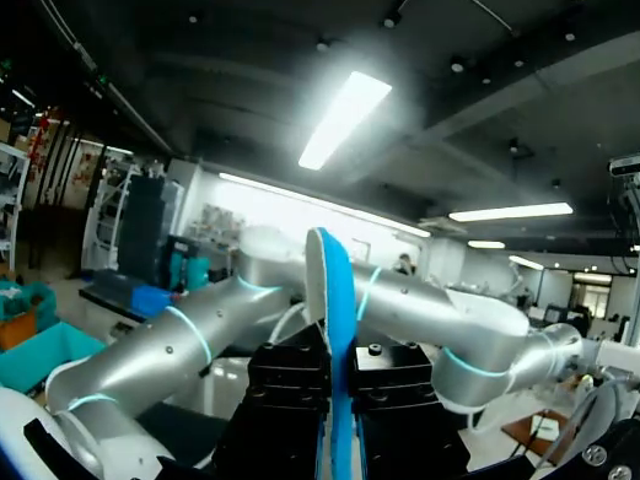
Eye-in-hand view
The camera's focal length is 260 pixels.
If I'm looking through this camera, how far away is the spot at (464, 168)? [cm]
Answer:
323.1
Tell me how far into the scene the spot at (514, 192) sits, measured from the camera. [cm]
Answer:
323.0
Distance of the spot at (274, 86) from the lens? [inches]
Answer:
105.5
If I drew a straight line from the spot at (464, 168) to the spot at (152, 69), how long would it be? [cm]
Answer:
471.4
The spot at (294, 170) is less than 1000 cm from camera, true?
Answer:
Yep
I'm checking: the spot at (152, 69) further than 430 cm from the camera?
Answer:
Nope
